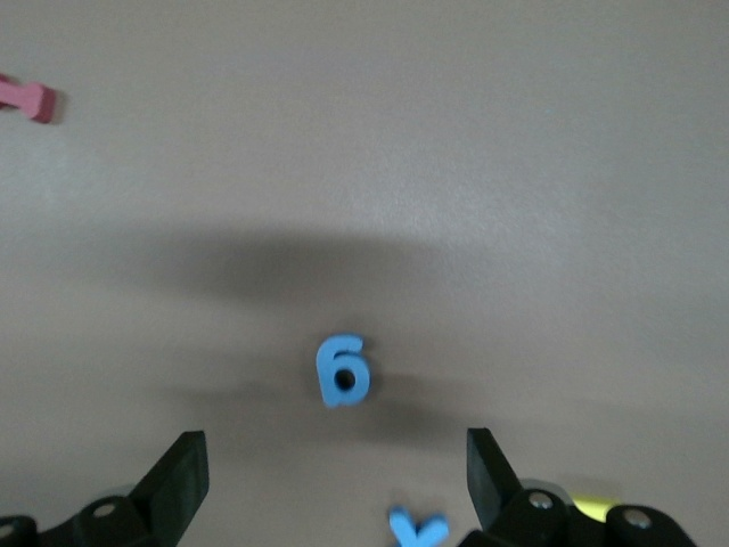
From what the wrist cam shows, up or down to be dead-on the small blue letter located at (x=343, y=367)?
Up
How much reach is still needed along the approach axis to get level with the small blue letter located at (x=343, y=367) (centimeters)?
4.6 centimeters
